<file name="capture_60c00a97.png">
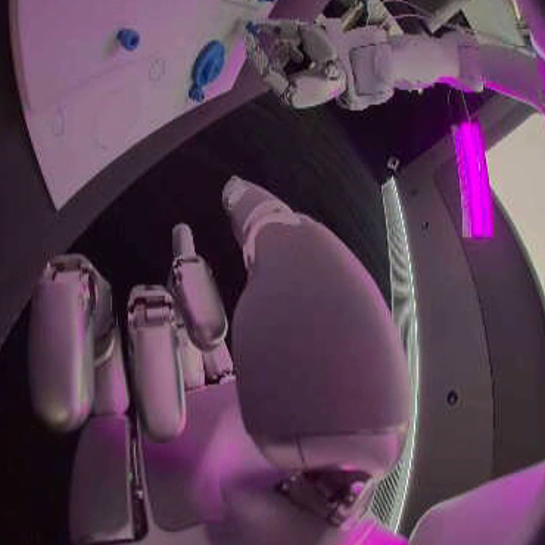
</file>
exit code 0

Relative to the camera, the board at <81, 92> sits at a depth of 8.1 centimeters.
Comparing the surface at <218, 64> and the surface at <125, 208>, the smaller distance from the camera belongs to the surface at <218, 64>.
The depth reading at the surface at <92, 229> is 21.7 centimeters.
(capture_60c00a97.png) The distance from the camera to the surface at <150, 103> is 17.7 centimeters.
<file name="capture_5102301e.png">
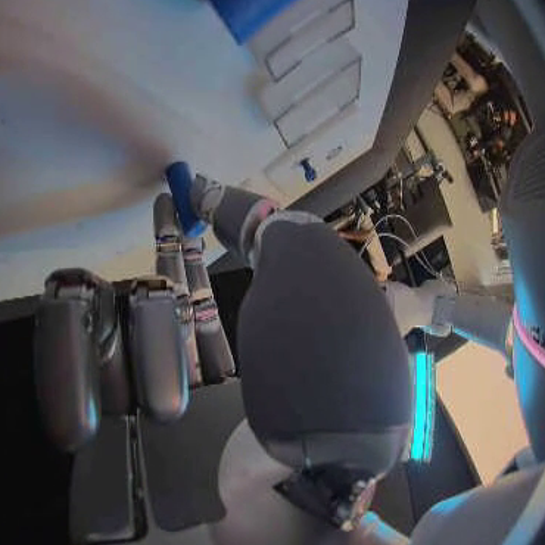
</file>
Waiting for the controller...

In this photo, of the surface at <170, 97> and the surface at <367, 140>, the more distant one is the surface at <367, 140>.
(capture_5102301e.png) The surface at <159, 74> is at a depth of 6.2 centimeters.
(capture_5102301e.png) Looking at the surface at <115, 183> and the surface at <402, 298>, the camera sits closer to the surface at <115, 183>.
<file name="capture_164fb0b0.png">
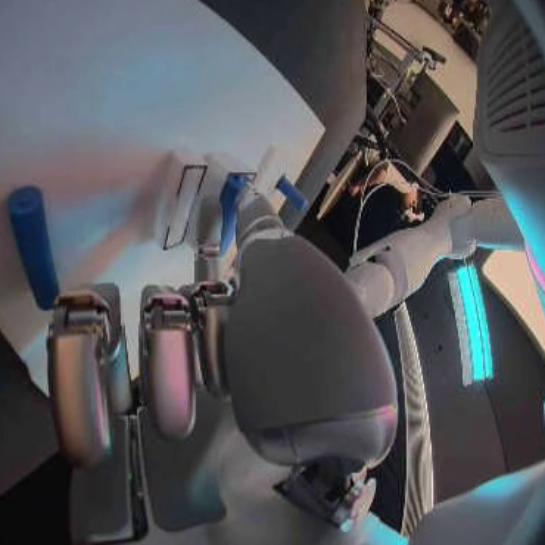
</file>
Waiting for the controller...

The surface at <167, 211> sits 11.2 centimeters from the camera.
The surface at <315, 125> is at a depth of 25.3 centimeters.
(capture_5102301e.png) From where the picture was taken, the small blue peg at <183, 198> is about 10.9 centimeters away.
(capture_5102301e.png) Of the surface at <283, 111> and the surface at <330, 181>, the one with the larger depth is the surface at <330, 181>.
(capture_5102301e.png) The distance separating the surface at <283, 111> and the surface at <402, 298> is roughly 41.4 centimeters.
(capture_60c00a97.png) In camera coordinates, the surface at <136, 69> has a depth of 12.0 centimeters.
